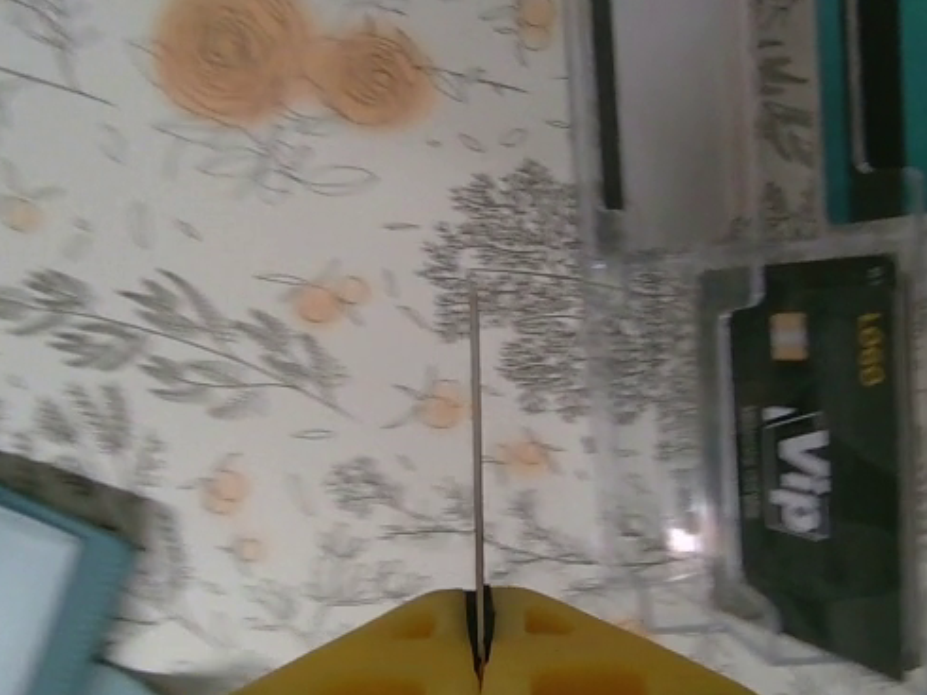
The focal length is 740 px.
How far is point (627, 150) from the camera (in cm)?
19.8
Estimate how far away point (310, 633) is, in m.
0.223
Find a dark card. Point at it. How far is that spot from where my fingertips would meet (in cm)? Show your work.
Where the fingertips would meet: pixel (477, 627), depth ~ 9.3 cm
Dark card: pixel (816, 355), depth ~ 16.6 cm
Forward = object depth - fingertip depth = 16.6 - 9.3 = 7.3 cm
Right of the fingertips ~ 7.8 cm
Down from the fingertips ~ -3.4 cm
Distance = sqrt(forward**2 + right**2 + down**2) = sqrt(7.3**2 + 7.8**2 + (-3.4)**2) = 11.2 cm
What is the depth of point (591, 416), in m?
0.222
